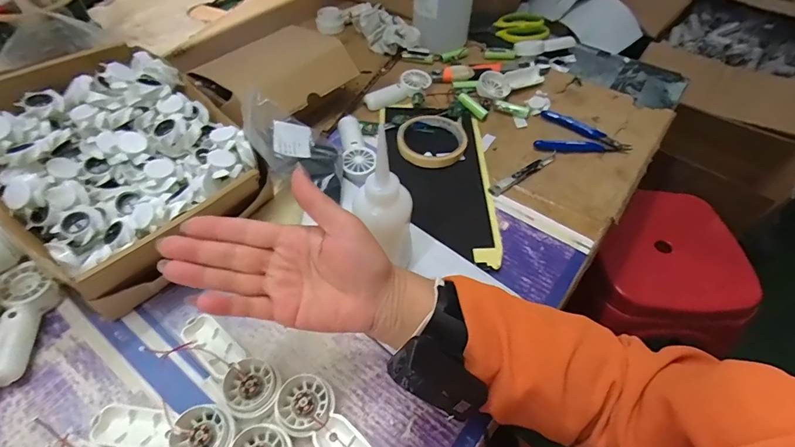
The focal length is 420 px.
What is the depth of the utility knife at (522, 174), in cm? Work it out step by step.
Opposite edges: (491, 193), (555, 153)
Physical size across the view ≈ 9.6 cm
Size in pixels = √((555 - 491)² + (193 - 153)²) = 75 px
Distance from the camera = focal length · physical size / size in pixels = 420 · 9.6 / 75 = 53.8 cm
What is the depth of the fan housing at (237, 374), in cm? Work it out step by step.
Opposite edges: (196, 315), (263, 416)
Physical size across the view ≈ 10.7 cm
Size in pixels = √((263 - 196)² + (416 - 315)²) = 121 px
Distance from the camera = focal length · physical size / size in pixels = 420 · 10.7 / 121 = 37.1 cm
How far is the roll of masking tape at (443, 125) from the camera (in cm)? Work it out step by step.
Opposite edges: (396, 140), (468, 140)
Physical size across the view ≈ 9.4 cm
Size in pixels = 468 - 396 = 72 px
Distance from the camera = focal length · physical size / size in pixels = 420 · 9.4 / 72 = 54.8 cm
